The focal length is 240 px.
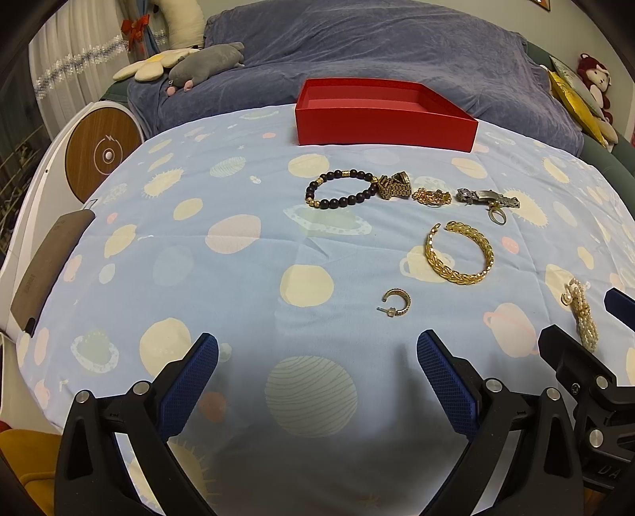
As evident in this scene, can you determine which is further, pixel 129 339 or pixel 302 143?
pixel 302 143

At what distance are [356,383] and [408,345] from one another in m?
0.037

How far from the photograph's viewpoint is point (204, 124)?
400 millimetres

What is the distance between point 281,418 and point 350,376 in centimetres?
4.3

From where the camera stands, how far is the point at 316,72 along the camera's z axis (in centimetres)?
71.1

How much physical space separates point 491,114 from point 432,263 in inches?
38.36

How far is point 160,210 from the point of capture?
22.8cm

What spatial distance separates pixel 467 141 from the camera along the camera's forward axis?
25.5 centimetres

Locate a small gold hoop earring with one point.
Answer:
[396,304]

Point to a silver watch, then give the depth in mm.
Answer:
[486, 197], 198 mm

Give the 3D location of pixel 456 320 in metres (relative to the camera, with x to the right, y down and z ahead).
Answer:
(0.086, 0.033, 0.136)

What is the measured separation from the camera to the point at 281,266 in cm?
17.0

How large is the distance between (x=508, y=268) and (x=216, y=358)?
21.5cm

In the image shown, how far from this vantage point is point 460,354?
0.122 meters

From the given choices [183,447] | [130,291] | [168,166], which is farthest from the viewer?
[168,166]

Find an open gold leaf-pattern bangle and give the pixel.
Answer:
(460, 252)

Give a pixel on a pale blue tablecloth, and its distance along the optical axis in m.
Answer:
(222,278), 0.167 m

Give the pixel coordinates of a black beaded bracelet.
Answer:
(341, 191)

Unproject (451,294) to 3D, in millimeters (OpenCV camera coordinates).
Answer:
(88, 18, 147)

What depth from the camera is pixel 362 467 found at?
0.090 m

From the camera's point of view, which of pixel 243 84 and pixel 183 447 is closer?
pixel 183 447

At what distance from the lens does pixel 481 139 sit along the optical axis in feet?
0.972

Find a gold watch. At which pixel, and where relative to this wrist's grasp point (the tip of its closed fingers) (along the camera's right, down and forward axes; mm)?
(395, 185), offset (68, -107, 74)
